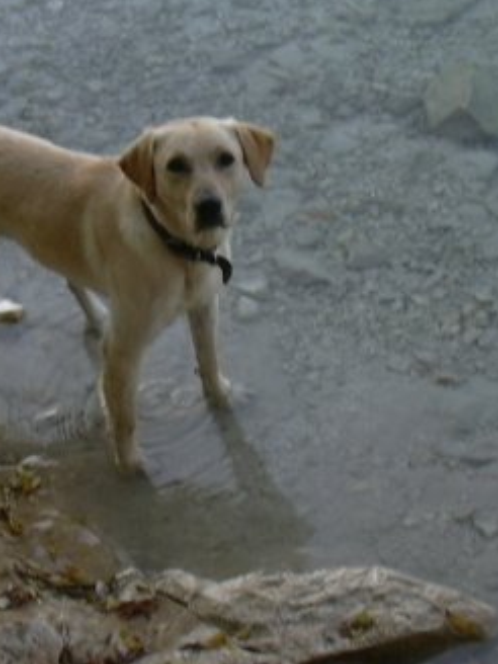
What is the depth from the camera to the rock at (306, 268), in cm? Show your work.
Edges: (272, 256), (333, 278)
True span parallel to the image plane ~ 26.3 cm
Span in the image = sqrt((333 - 272)**2 + (278 - 256)**2) = 65 px
Focal length ~ 1430 px
Distance = focal length * true span / span in the image = 1430 * 26.3 / 65 = 578.6 cm
